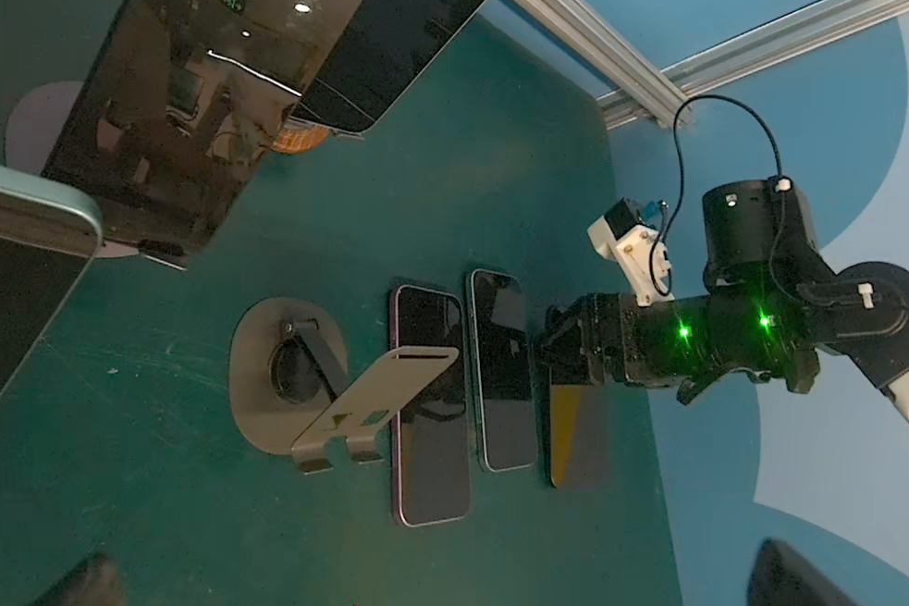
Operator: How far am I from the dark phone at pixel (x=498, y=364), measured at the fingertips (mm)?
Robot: about 412mm
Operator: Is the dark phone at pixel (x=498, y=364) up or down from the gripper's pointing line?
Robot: down
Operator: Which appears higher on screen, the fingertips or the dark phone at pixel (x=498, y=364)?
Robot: the dark phone at pixel (x=498, y=364)
